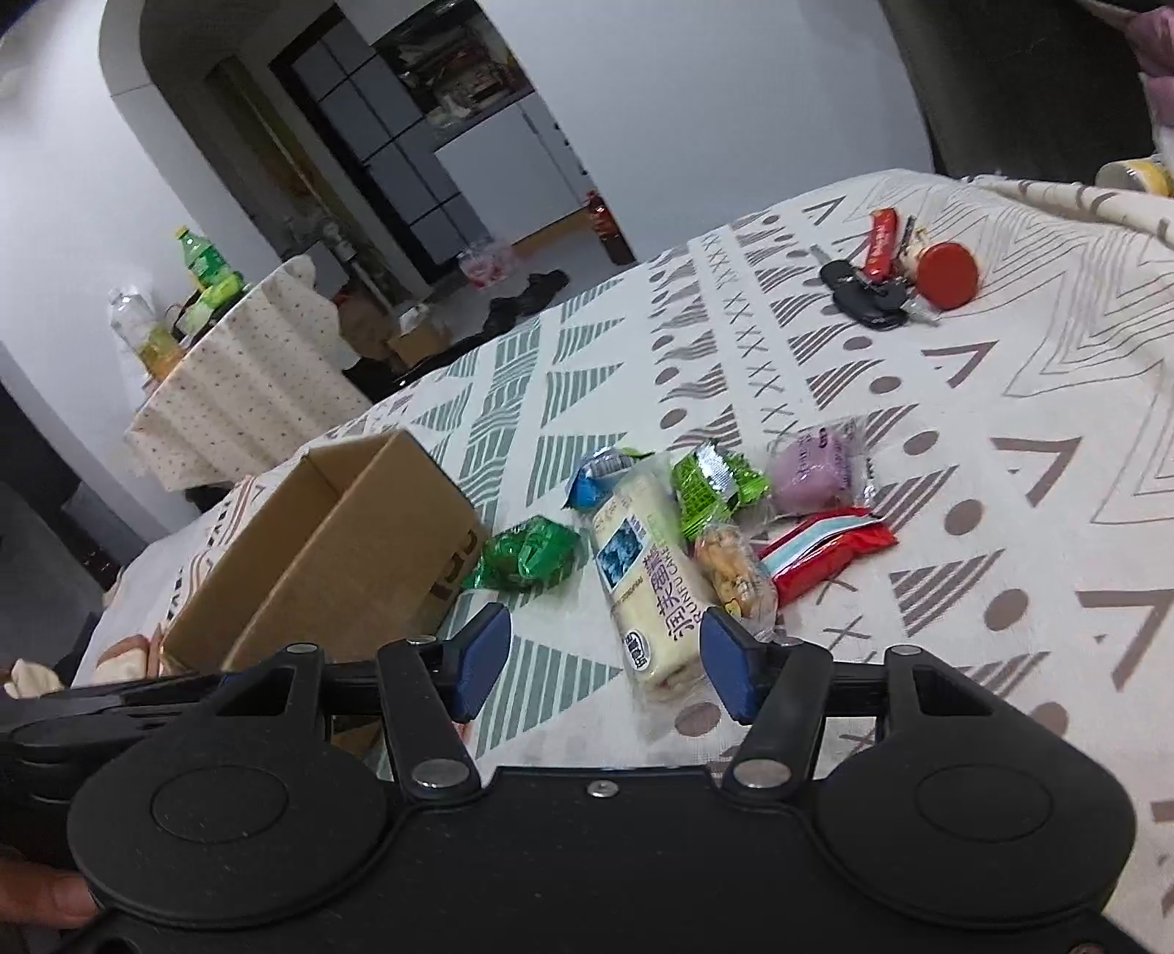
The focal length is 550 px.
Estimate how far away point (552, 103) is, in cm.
113.6
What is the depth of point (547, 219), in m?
2.518
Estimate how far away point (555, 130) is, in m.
2.181
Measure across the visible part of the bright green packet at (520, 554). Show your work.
Physical size: about 5.9 cm
Endpoints: (474, 567), (578, 540)
Apparent size = sqrt((578 - 474)^2 + (567 - 540)^2) = 107 px
